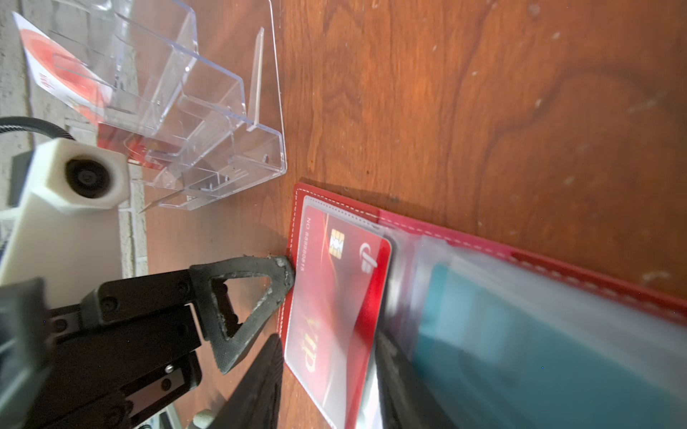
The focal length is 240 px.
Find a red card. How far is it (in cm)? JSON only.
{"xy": [344, 254], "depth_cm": 10.1}
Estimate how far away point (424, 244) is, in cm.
8.1
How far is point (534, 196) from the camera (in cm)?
6.5
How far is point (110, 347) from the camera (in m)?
0.116
